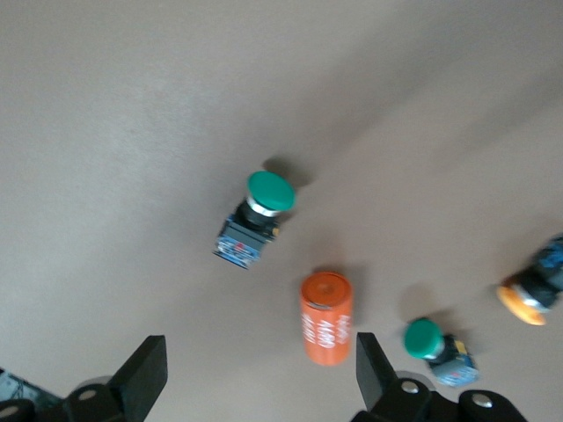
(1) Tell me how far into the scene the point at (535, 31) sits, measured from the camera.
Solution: 19.9 centimeters
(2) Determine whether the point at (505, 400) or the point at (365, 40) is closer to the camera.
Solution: the point at (505, 400)
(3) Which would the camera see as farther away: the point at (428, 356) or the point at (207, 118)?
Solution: the point at (428, 356)
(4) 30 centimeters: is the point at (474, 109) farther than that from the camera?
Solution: no
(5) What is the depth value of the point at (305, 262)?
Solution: 31.4 centimeters
